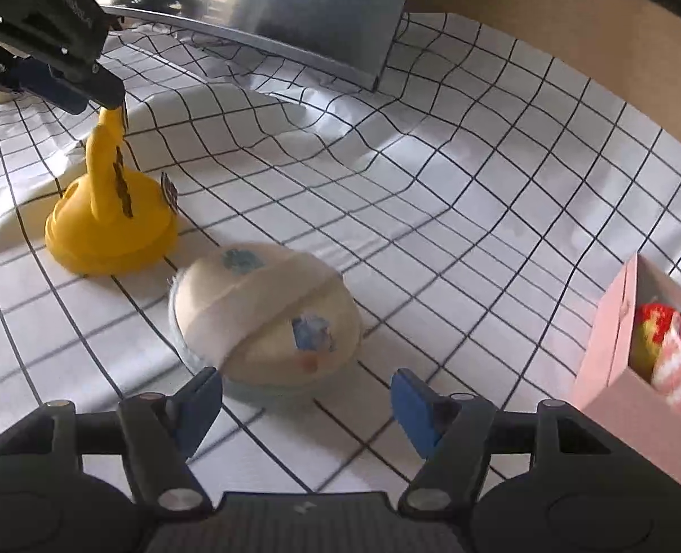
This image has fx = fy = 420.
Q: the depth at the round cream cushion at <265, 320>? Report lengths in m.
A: 0.202 metres
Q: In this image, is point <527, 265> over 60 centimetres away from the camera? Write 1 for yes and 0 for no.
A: 0
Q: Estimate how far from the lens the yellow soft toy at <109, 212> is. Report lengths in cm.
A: 23.0 centimetres
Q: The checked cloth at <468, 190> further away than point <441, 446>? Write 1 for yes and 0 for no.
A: 1
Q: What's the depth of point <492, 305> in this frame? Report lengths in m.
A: 0.321 metres
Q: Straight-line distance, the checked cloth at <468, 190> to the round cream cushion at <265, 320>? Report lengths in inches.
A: 11.5 inches
